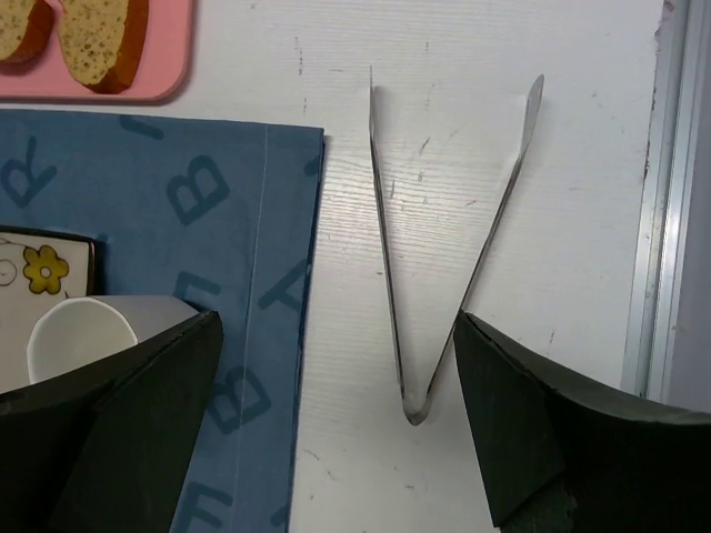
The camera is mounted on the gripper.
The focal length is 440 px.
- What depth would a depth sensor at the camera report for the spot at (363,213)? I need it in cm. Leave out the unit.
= 35.6
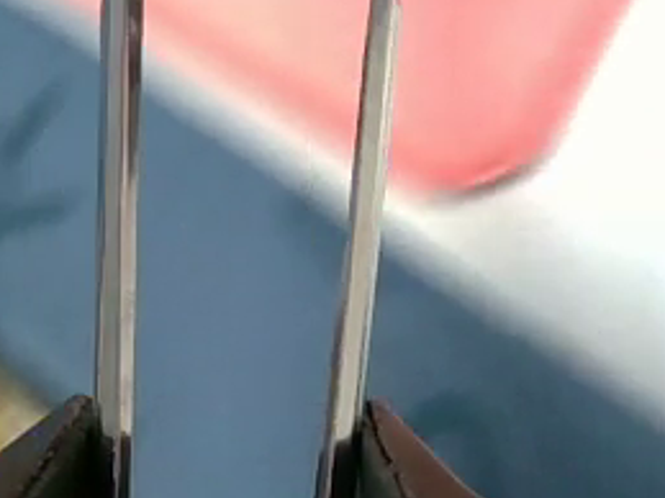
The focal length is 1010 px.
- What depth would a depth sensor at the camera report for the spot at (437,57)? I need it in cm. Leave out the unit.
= 29.6
